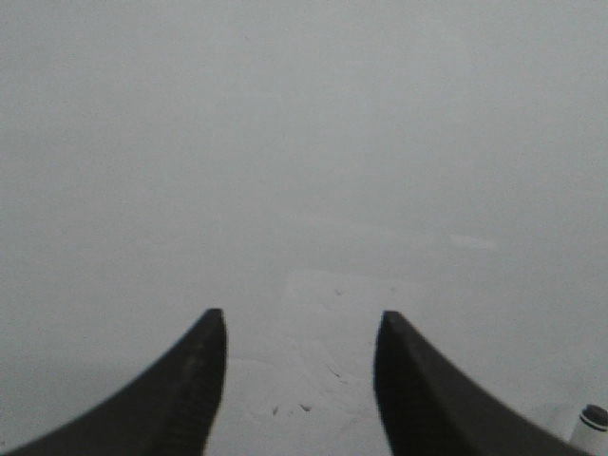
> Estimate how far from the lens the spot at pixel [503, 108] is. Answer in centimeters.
27.0
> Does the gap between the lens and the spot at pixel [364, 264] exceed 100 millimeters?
Yes
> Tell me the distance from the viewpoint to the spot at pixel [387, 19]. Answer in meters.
0.261
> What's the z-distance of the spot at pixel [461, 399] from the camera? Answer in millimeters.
76
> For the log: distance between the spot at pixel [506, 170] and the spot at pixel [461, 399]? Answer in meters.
0.222
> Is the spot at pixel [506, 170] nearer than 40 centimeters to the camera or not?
Yes
